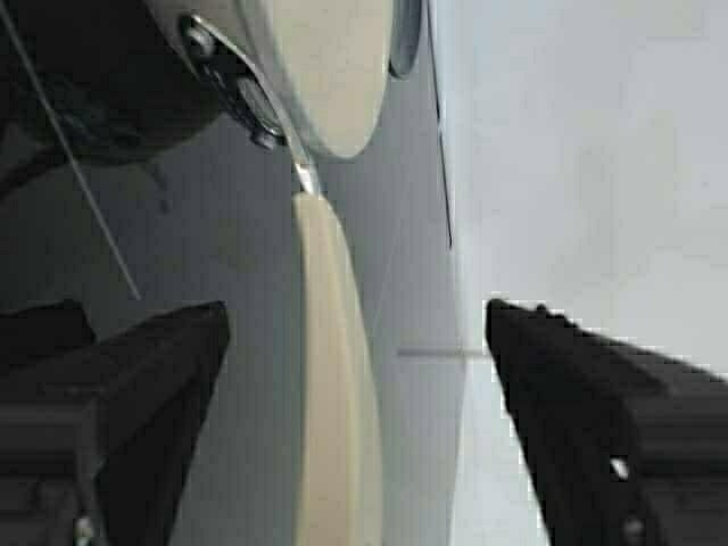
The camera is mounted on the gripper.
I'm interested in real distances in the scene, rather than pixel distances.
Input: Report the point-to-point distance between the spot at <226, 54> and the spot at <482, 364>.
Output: 758mm
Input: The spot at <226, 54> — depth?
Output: 146mm
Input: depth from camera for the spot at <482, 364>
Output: 876mm
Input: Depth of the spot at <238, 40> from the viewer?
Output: 143mm
